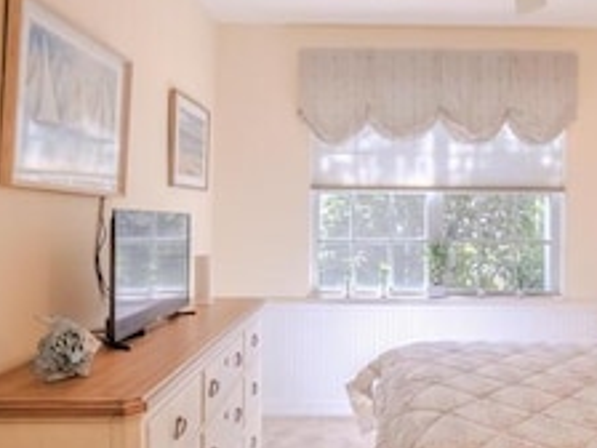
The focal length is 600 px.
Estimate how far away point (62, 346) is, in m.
1.563
